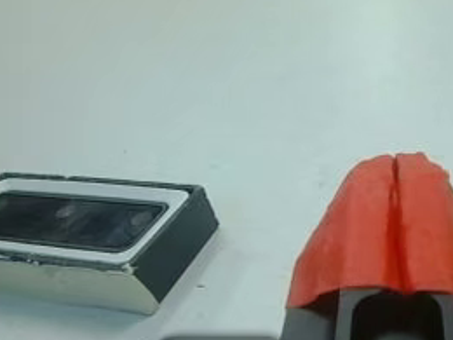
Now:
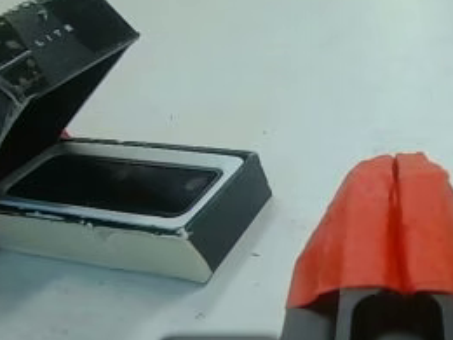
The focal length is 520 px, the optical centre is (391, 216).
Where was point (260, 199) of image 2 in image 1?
[206, 232]
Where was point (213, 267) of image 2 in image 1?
[159, 299]
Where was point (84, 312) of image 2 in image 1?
out of view
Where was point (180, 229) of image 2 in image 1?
[125, 264]
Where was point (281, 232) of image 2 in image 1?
[226, 265]
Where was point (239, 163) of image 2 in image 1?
[185, 196]
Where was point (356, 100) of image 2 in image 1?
[305, 136]
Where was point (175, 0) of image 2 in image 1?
[135, 36]
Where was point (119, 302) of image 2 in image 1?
[63, 335]
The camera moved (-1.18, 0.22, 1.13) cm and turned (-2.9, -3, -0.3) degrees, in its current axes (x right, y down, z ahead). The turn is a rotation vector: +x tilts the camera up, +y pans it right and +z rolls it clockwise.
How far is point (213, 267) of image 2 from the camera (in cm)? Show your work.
Match in image 1: (159, 299)
Lens distortion: small
With the camera's turn undone = (159, 299) rotated by (2.9, 3, 0.3) degrees = (192, 270)
Shift in x = 192 - 213 = -21 px
Pixels from centre = 192 - 391 = -199 px
Depth = (focal length * move right - pixels from centre * move ahead) / shift = (520 * (-1.18) - (-199) * 1.13) / (-21) = (-613.6 - (-224.87)) / (-21) = -388.73 / (-21) = 18.5 cm
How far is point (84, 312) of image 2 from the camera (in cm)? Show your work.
Match in image 1: out of view, so can't triangulate
Estimated depth: about 17.4 cm
